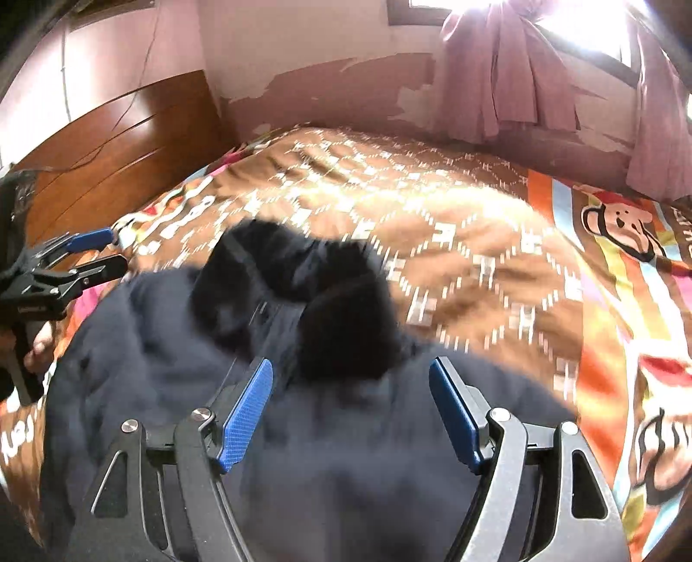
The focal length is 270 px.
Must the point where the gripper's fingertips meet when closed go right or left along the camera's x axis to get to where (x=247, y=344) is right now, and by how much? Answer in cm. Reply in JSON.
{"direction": "left", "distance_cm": 9.7}

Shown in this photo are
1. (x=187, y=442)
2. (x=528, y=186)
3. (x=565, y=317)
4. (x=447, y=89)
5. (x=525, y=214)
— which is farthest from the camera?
(x=447, y=89)

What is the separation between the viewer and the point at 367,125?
2.816 feet

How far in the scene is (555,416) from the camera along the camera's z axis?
127 mm

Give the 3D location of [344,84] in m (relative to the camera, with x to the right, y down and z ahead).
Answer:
(-0.018, -0.758, 0.766)

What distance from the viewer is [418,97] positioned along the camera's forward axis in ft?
2.320

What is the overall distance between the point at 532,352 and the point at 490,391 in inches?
3.08

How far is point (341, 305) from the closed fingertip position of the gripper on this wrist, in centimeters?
7.7

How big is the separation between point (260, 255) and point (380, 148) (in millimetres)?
660

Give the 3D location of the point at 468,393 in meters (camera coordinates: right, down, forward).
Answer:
(0.044, 0.038, 0.086)

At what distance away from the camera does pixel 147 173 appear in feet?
2.390

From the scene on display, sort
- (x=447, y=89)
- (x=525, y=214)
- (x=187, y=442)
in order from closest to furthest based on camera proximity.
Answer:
1. (x=187, y=442)
2. (x=525, y=214)
3. (x=447, y=89)

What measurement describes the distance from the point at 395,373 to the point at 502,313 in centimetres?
13.2

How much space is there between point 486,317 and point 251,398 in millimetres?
229

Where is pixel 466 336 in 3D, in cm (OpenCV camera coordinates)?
(10.8, 4.3, 22.6)

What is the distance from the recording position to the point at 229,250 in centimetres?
23.9

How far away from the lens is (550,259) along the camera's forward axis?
0.778 ft

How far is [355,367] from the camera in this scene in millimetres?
207

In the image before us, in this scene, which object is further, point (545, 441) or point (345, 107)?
point (345, 107)

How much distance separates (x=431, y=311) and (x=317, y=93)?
0.993 m

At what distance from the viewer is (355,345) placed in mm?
205

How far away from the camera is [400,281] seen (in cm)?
28.4

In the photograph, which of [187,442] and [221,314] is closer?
[187,442]

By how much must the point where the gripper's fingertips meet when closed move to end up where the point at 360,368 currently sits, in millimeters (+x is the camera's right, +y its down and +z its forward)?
(8, 26, 78)

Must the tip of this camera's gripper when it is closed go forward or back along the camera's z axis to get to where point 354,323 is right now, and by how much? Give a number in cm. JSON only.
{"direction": "forward", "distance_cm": 7.3}
